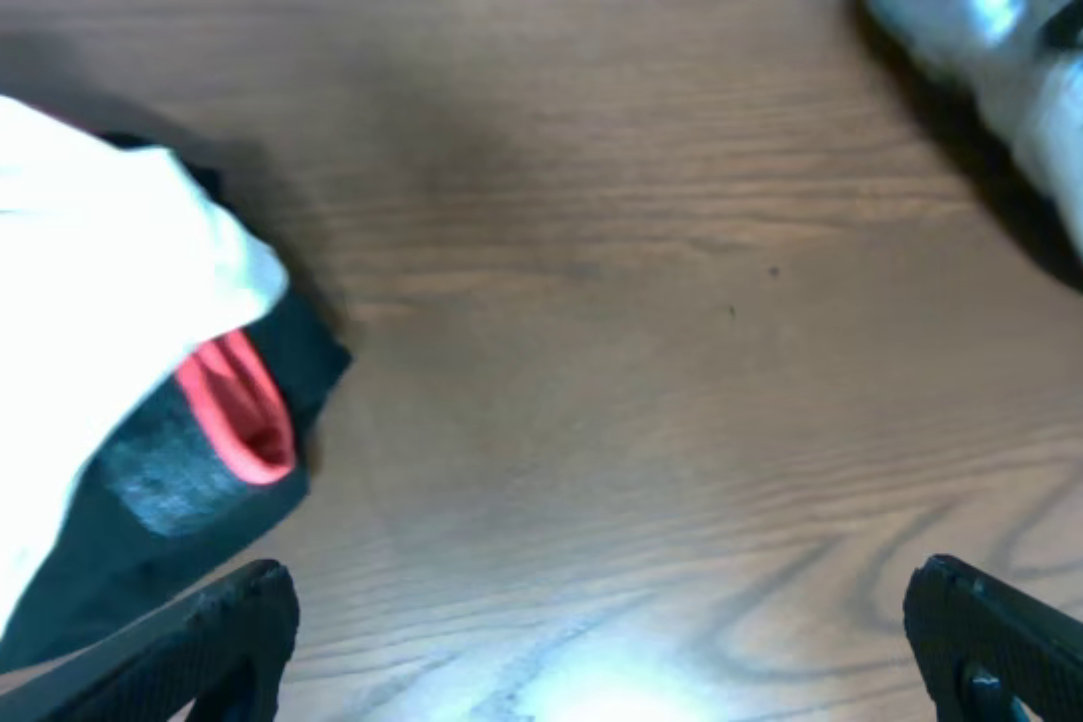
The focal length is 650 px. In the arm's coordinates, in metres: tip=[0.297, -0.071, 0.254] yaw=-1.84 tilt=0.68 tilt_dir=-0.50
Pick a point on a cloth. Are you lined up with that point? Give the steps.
Cloth: at (115, 271)
Spot straight below the gripper: (510, 523)
Offset right in the picture ≈ -0.147 m
Offset up in the picture ≈ 0.090 m
Picture right, in the arm's axes = (cos(yaw), sin(yaw)) = (cos(-1.84), sin(-1.84)) = (-0.266, -0.964)
Picture up, in the arm's axes = (-sin(yaw), cos(yaw)) = (0.964, -0.266)
Move = offset right · picture right + offset up · picture up = -0.147 · (-0.266, -0.964) + 0.090 · (0.964, -0.266) = (0.126, 0.118) m
New position = tip + move = (0.297, -0.071) + (0.126, 0.118) = (0.423, 0.047) m
Length of the move = √(0.126² + 0.118²) = 0.173 m
Lined up (within 0.02 m)? 0.173 ≥ 0.02, so no
